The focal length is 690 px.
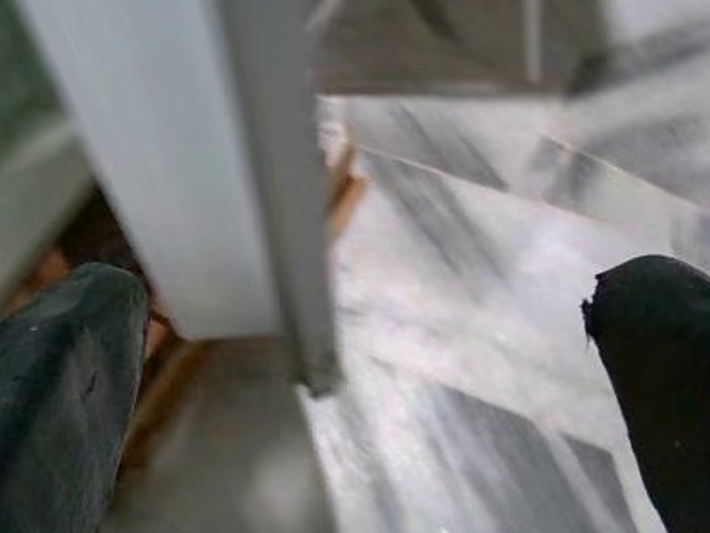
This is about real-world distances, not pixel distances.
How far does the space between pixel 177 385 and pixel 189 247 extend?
0.441m

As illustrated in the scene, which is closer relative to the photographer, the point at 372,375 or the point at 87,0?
the point at 87,0

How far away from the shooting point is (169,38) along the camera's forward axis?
0.321 meters

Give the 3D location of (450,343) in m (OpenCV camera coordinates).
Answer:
(0.125, 0.100, 0.915)

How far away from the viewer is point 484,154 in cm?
109.4

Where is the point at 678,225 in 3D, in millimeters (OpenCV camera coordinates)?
(472, -60, 1017)

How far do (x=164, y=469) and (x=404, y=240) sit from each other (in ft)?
1.469

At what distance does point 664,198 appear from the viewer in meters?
1.045

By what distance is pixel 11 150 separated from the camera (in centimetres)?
74.4

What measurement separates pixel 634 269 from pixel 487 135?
1.058 meters

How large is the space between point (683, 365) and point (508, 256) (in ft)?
3.040

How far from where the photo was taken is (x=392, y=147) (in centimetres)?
110.5

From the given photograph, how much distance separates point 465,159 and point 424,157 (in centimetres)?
6.5

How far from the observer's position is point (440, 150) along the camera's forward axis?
3.606 ft

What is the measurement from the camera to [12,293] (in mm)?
675

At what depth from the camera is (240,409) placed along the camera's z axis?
2.876 ft

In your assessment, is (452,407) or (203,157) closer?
(203,157)

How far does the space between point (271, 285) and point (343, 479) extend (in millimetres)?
410

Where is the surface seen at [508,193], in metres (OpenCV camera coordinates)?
(0.232, -0.112, 1.050)

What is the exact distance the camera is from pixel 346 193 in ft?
3.389
